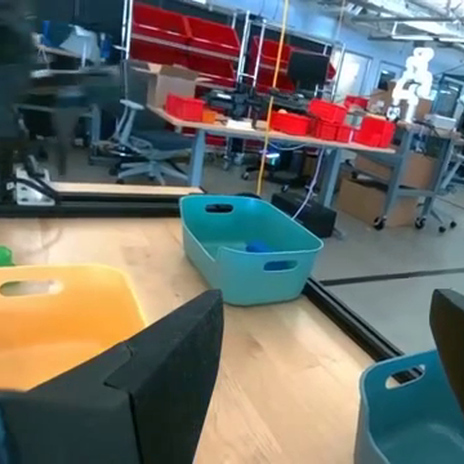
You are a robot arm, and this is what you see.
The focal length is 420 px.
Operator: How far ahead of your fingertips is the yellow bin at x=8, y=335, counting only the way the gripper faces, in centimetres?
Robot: 18.6 centimetres.
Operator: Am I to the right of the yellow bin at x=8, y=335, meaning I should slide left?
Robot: Yes.
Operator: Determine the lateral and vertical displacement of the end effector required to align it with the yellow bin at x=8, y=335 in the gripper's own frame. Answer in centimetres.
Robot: Left by 23.5 centimetres, down by 13.7 centimetres.
